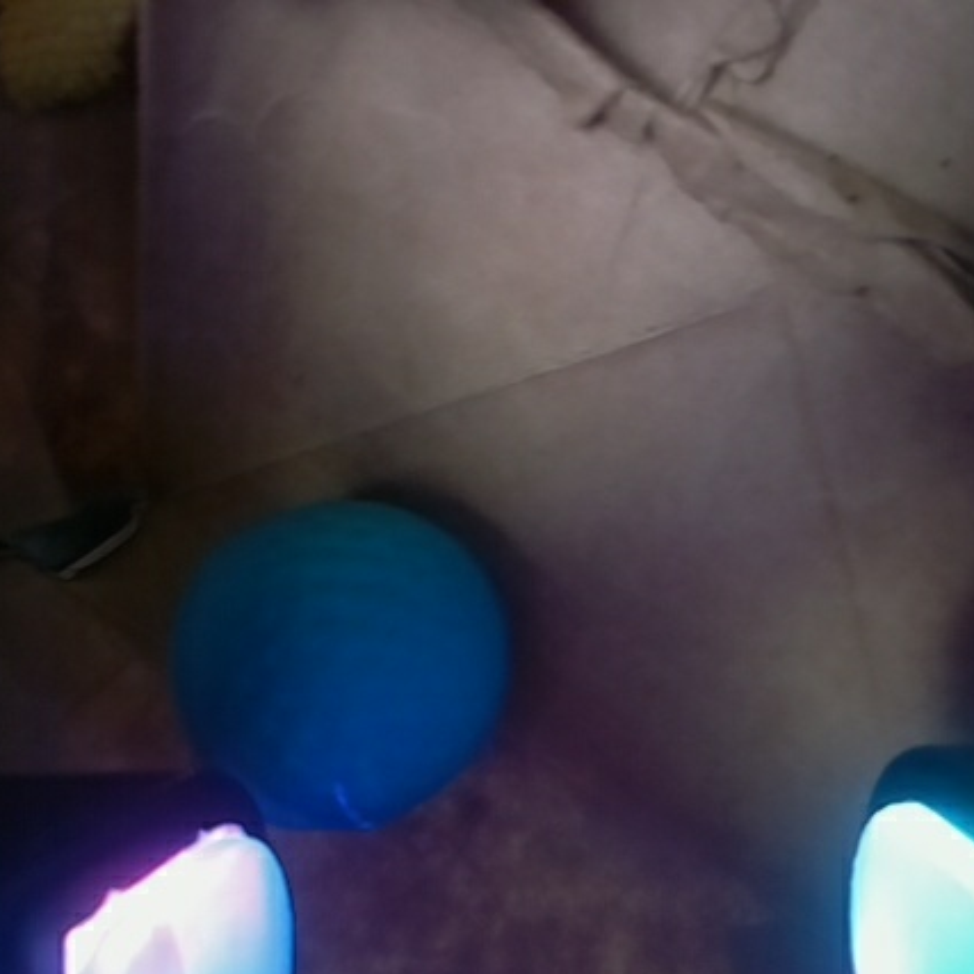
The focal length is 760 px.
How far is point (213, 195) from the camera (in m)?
0.09
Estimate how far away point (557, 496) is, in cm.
9.3
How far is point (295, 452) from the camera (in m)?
0.11
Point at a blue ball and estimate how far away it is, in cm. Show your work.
Location: (343, 632)
Opposite edges: (172, 664), (507, 664)
Span in pixels = 507 - 172 = 335 px
Real span ≈ 4.0 cm
Distance from the camera = focal length * real span / span in pixels = 760 * 4.0 / 335 = 9.1 cm
